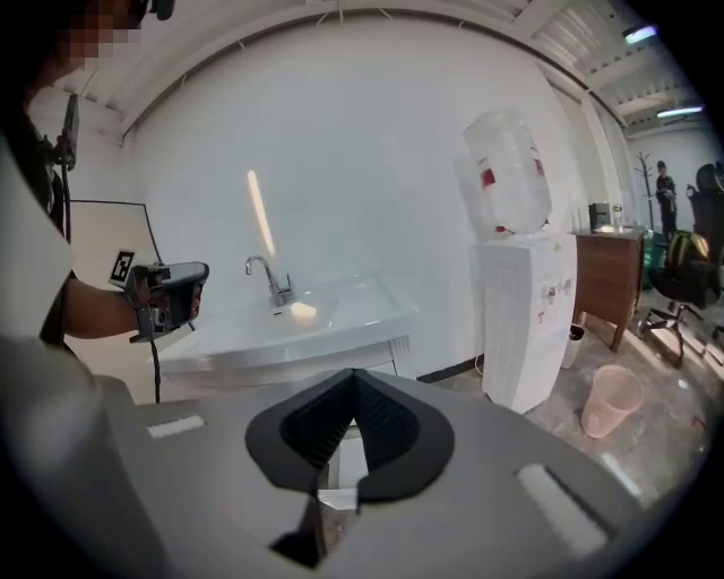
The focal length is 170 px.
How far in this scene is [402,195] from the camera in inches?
30.66

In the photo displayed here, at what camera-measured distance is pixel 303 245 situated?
0.824 m

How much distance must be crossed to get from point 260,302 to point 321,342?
0.692m

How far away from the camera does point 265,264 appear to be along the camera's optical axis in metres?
0.774

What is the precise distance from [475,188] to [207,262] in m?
1.606

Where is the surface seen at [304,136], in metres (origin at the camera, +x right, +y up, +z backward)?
(-0.273, 0.784, -0.704)

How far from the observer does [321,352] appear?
0.365 metres

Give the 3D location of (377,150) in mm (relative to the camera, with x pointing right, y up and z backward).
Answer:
(101, 684, -730)

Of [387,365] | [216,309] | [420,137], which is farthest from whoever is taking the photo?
[216,309]

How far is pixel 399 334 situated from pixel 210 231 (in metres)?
1.118

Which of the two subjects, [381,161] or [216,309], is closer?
[381,161]

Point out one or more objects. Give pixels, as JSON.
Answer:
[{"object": "sink", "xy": [306, 317]}]

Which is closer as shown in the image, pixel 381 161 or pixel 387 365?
pixel 387 365

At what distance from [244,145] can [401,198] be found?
0.926 meters

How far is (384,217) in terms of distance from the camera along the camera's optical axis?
80.2 centimetres

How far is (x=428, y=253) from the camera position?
2.753 feet

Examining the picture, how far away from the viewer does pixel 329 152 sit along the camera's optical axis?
0.728 metres

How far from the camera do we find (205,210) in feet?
2.506
